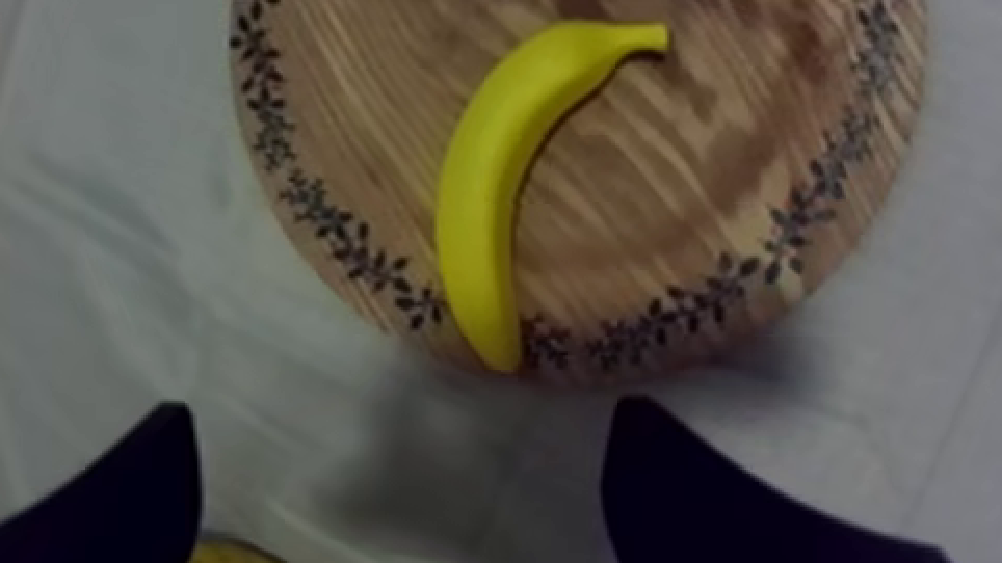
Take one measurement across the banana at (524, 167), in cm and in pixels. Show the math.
Actual span: about 14.1 cm
Opposite edges: (454, 317), (592, 23)
Span in pixels = sqrt((592 - 454)^2 + (317 - 23)^2) = 325 px
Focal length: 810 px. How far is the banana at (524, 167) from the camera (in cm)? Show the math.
Depth = focal length * actual span / span in pixels = 810 * 14.1 / 325 = 35.1 cm
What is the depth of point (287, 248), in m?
0.429
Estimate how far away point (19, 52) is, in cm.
50.5
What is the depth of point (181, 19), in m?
0.460
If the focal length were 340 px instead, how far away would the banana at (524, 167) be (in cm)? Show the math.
Depth = focal length * actual span / span in pixels = 340 * 14.1 / 325 = 14.8 cm
